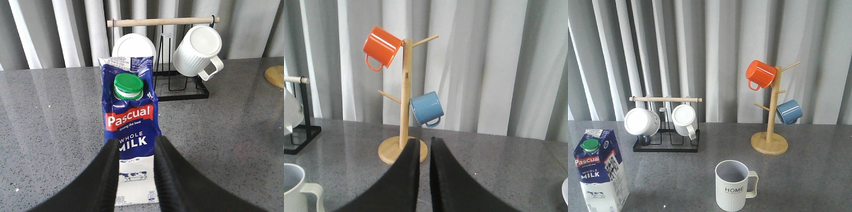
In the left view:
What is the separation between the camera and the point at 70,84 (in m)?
0.579

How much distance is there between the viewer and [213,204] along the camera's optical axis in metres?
0.061

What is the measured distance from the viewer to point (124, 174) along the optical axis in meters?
0.259

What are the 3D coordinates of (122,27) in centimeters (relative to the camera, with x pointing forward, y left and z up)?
(60.4, 5.5, 19.0)

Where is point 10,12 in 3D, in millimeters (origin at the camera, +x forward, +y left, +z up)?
(590, 356, 226)

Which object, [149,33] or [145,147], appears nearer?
[145,147]

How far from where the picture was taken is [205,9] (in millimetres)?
600

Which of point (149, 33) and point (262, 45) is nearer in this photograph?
point (149, 33)

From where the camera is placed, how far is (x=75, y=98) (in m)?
0.526

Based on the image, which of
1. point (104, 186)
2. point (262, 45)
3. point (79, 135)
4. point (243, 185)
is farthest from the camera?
point (262, 45)

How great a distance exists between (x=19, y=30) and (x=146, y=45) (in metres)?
0.389

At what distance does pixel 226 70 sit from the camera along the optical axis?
65.0 centimetres

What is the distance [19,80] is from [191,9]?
1.705 feet

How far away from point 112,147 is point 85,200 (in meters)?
0.038

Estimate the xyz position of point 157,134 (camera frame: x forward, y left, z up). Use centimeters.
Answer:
(24.2, -1.7, -4.2)

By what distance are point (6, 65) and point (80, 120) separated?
0.354 m

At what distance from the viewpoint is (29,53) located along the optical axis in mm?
625

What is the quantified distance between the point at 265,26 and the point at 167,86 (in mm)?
355

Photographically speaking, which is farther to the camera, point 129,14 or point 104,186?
point 129,14

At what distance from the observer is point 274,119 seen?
0.468 metres

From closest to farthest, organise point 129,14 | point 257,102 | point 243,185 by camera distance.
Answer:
point 243,185
point 257,102
point 129,14

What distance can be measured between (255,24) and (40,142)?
0.650m

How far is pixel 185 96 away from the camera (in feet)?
1.695
